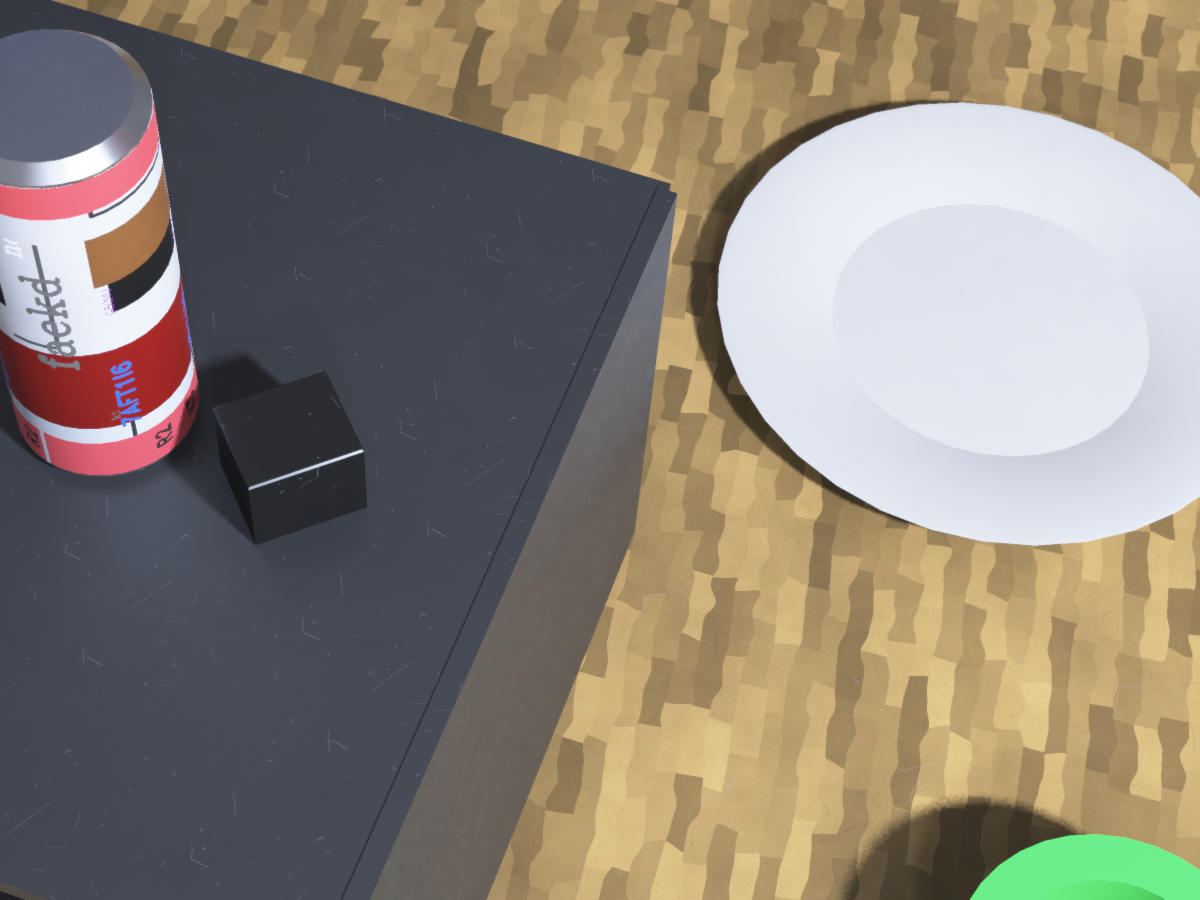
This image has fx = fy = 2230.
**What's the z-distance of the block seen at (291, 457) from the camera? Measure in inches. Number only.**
24.3

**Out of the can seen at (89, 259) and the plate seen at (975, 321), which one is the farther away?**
plate

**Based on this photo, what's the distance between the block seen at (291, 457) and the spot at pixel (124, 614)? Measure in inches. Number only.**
2.5

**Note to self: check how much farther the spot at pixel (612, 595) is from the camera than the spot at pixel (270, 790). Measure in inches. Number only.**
10.9

